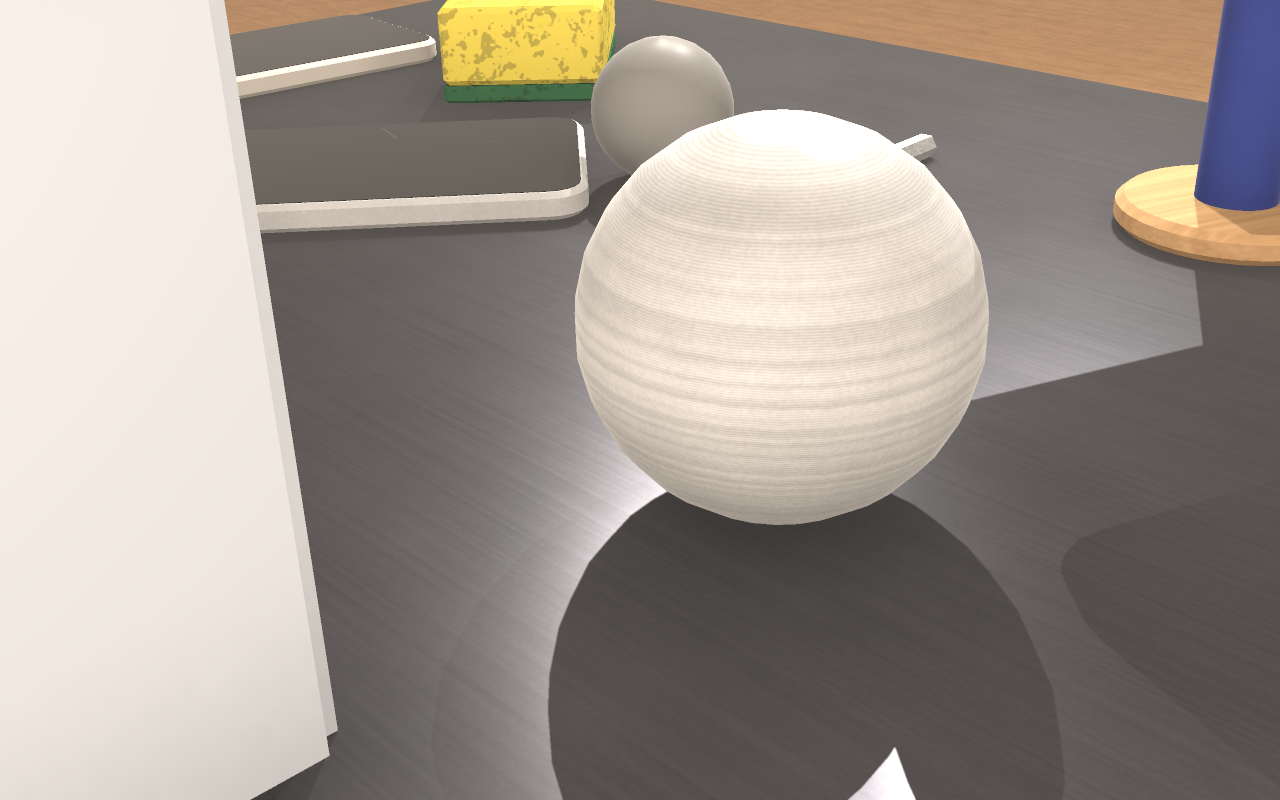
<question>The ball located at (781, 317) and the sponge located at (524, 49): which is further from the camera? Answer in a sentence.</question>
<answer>The sponge lies farther out.</answer>
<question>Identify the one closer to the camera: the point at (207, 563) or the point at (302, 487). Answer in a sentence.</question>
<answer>I'd say the point at (207, 563).</answer>
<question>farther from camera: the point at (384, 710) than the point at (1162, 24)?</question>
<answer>no</answer>
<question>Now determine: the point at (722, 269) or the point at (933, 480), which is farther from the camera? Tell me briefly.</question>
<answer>Probably the point at (933, 480).</answer>
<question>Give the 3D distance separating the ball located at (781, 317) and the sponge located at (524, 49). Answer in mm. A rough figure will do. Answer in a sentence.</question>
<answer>They're about 312 millimeters apart.</answer>
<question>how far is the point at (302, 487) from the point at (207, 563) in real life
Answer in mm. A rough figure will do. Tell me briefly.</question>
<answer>Roughly 101 millimeters in a straight line.</answer>
